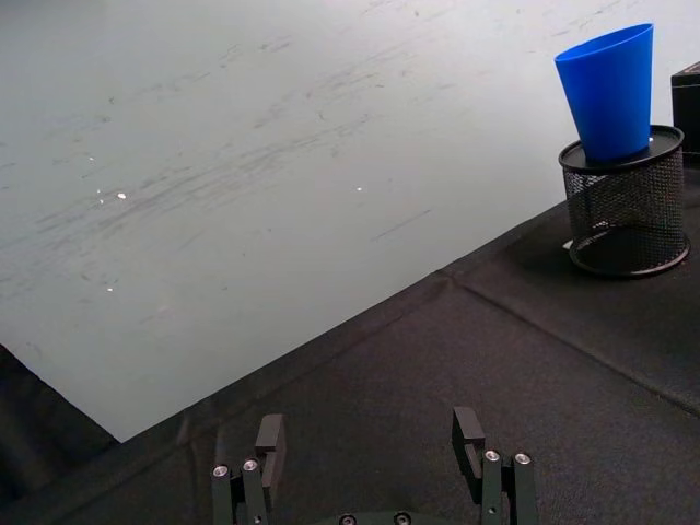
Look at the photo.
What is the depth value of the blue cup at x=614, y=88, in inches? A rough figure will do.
12 in
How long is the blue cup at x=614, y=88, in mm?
97 mm
